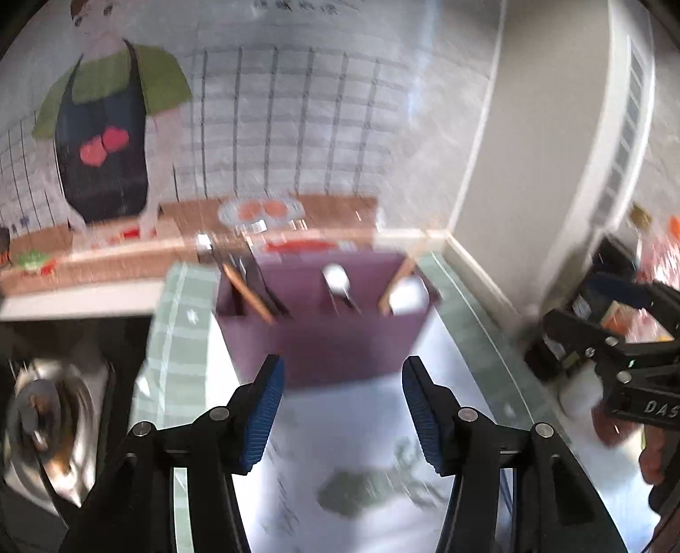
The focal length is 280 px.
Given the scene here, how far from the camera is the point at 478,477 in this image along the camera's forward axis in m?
0.045

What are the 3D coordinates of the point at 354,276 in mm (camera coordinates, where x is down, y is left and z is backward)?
(0, -14, -279)

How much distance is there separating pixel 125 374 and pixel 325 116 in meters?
0.383

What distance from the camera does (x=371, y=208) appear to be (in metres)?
0.396

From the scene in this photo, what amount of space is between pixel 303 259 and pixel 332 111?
7.55 inches

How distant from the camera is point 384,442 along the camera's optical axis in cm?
22.4

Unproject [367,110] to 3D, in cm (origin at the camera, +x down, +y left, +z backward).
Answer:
(-21.2, -3.4, -30.2)

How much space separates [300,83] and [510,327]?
1.343 feet

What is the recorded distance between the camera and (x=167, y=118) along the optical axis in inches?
9.45

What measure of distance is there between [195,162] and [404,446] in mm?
396

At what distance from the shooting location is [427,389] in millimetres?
86

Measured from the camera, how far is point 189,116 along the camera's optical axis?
0.249m

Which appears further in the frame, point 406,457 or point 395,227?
point 395,227

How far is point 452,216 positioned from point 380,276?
0.791 ft

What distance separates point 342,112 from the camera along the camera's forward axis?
0.298m

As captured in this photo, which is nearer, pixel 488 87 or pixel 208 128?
pixel 208 128

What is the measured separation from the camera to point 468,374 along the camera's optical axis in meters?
0.293

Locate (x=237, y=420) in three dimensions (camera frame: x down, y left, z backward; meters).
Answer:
(0.043, 0.031, -0.071)

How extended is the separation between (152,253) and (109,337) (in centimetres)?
13.8

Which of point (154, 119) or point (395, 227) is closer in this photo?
point (154, 119)

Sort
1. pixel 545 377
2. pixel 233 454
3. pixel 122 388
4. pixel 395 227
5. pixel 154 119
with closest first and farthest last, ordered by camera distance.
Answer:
1. pixel 233 454
2. pixel 122 388
3. pixel 154 119
4. pixel 545 377
5. pixel 395 227

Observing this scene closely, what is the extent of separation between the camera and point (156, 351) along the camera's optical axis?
0.244m

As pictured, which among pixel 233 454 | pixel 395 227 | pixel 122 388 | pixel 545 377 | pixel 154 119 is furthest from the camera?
pixel 395 227
